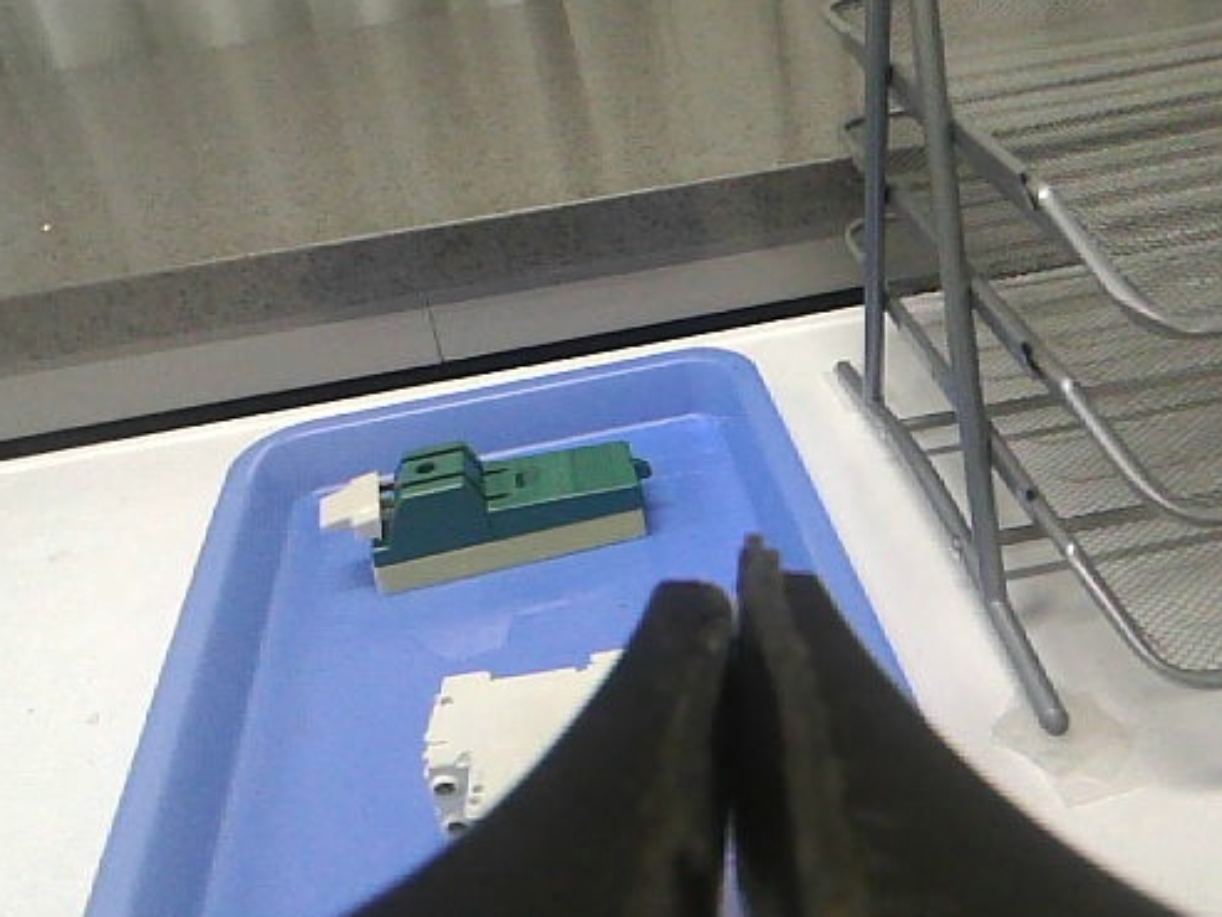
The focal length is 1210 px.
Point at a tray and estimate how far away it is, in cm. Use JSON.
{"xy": [276, 804], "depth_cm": 44.0}
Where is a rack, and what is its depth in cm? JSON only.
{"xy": [1136, 159], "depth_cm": 48.3}
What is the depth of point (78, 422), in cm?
70.4
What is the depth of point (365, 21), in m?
1.153
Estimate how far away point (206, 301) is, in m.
0.676
